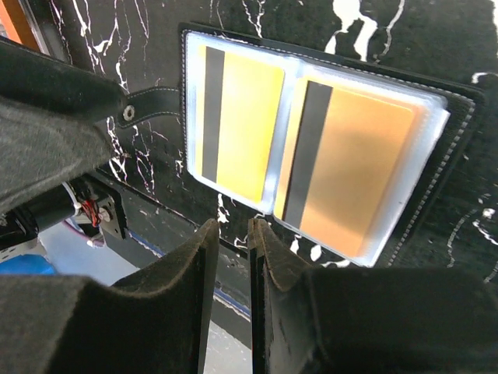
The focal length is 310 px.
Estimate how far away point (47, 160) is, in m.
0.098
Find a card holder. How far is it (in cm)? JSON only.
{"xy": [320, 139], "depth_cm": 14.9}
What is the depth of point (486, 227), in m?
0.134
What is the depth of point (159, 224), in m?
0.311
